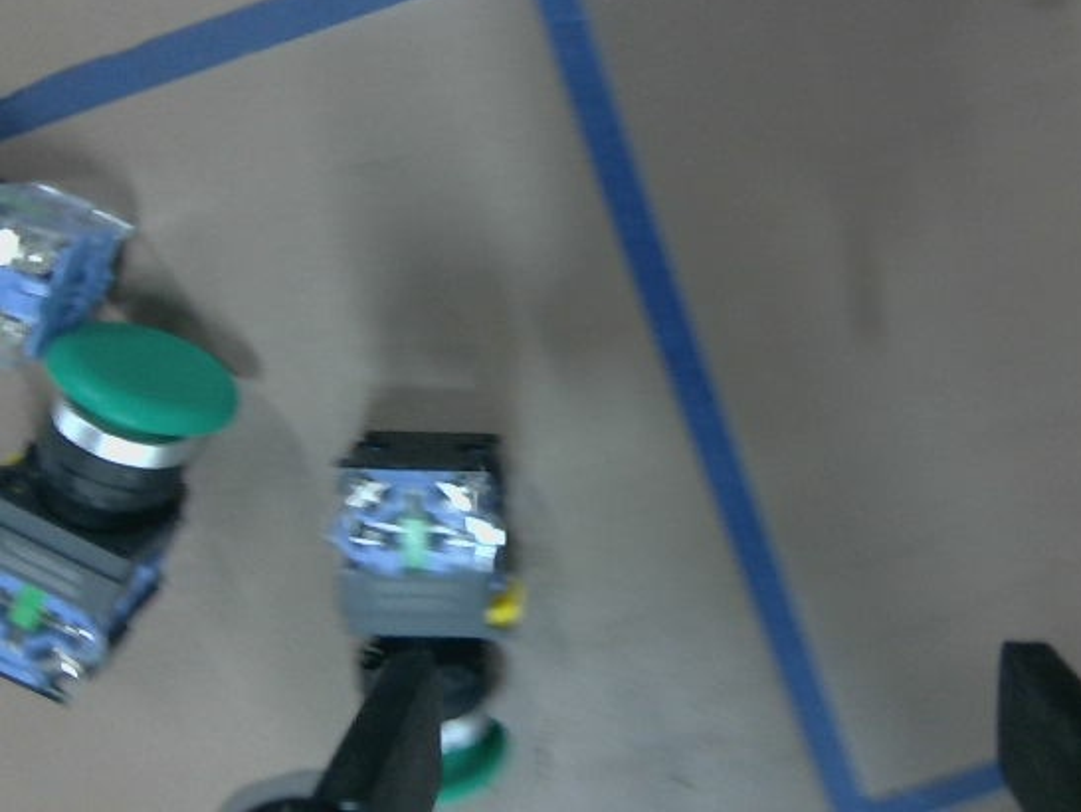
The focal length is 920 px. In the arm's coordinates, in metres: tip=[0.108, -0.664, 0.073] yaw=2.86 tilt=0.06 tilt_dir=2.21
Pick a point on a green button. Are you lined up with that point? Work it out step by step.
Green button: pixel (143, 381)
Spot straight below the gripper: (675, 522)
Error right in the picture: about -0.113 m
Error up in the picture: about 0.046 m
Picture right, in the arm's axes = (cos(yaw), sin(yaw)) = (cos(2.86), sin(2.86)) = (-0.961, 0.278)
Picture up, in the arm's axes = (-sin(yaw), cos(yaw)) = (-0.278, -0.961)
Move = error right * picture right + error up * picture up = -0.113 * (-0.961, 0.278) + 0.046 * (-0.278, -0.961) = (0.096, -0.076) m
Target = tip + move = (0.108, -0.664) + (0.096, -0.076) = (0.204, -0.740) m
Distance to move = sqrt(0.096^2 + (-0.076)^2) = 0.122 m
Lined up (within 0.02 m)? 0.122 >= 0.02, so no
